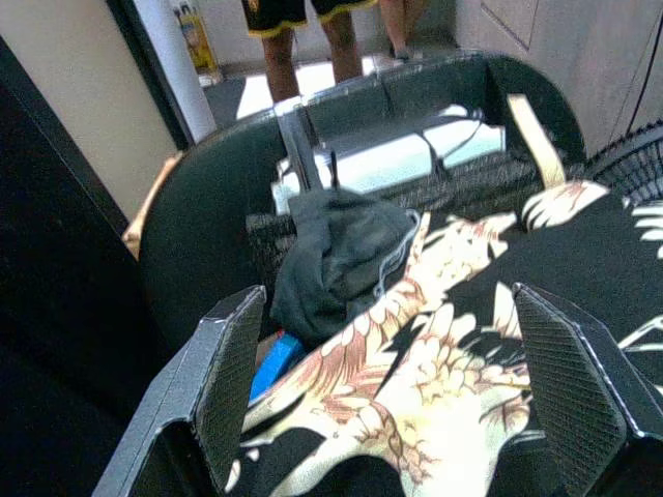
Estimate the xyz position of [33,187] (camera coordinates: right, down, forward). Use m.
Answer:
(-0.182, -0.036, 0.252)

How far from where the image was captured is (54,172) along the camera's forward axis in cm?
26.8

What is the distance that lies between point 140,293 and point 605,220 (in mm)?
333

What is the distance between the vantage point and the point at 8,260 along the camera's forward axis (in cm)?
23.2

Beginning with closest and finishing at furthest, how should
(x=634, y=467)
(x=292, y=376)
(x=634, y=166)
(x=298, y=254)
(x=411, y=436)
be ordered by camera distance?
(x=634, y=467) → (x=411, y=436) → (x=292, y=376) → (x=298, y=254) → (x=634, y=166)

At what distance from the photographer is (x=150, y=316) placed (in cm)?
36.1

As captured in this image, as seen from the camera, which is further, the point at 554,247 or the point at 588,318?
the point at 554,247

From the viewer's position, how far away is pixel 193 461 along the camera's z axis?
6.9 cm

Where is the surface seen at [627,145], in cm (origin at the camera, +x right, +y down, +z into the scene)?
(32.4, -11.4, 47.0)

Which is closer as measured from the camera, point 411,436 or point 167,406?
point 167,406

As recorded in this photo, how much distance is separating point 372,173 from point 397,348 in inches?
6.58

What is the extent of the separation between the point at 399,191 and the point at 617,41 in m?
0.800

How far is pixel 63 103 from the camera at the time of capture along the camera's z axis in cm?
66.5

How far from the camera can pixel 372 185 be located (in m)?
0.293

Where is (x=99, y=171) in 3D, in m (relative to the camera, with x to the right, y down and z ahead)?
(-0.423, -0.136, 0.751)

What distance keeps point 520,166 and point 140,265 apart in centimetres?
29.4

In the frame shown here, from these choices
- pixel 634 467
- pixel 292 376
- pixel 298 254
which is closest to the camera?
pixel 634 467

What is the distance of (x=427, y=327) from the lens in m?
0.154

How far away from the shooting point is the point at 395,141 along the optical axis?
305 mm

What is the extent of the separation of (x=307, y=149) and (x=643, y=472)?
0.269m

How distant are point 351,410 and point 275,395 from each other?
4.0 cm

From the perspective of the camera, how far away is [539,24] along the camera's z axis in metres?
1.088

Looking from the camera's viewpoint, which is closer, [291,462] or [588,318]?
[588,318]
